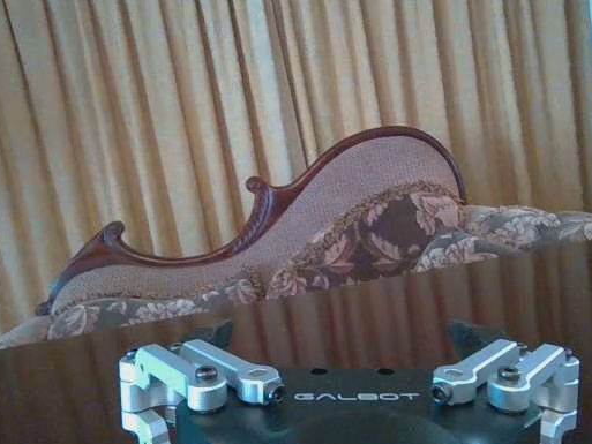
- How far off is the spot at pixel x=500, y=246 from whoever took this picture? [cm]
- 104.3 cm
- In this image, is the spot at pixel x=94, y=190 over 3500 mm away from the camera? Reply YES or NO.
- NO
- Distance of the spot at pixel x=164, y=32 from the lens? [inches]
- 85.5 in
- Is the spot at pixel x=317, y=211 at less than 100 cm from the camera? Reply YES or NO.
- NO
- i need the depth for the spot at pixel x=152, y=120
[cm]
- 222.4 cm
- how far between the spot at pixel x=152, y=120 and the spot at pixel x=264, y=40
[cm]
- 66.1 cm
